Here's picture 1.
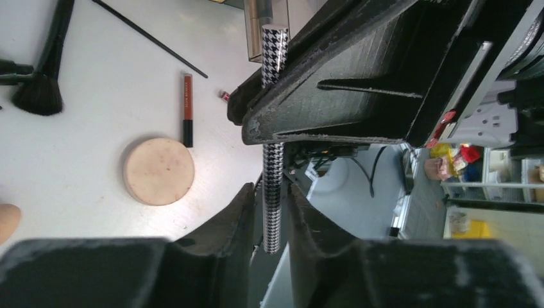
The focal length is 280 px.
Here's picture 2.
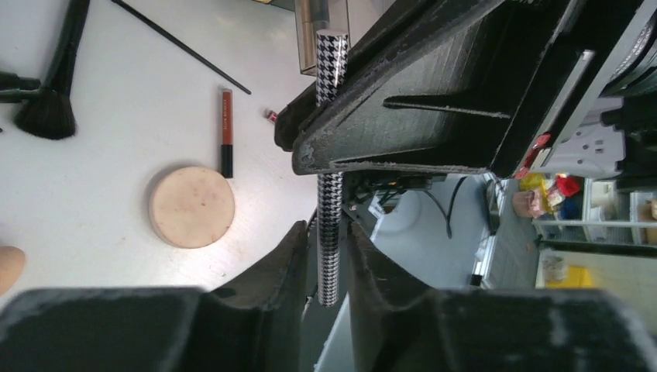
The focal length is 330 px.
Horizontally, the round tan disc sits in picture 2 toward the left.
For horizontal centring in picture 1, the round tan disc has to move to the right.
